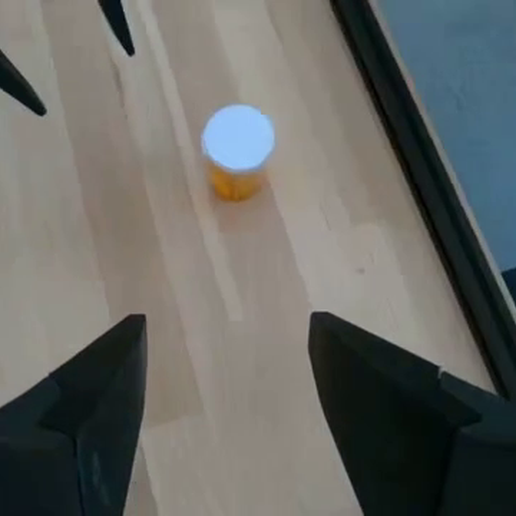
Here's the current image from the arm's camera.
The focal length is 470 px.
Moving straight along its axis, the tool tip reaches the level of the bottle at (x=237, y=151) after 8 inches.
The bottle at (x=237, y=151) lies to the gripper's right.
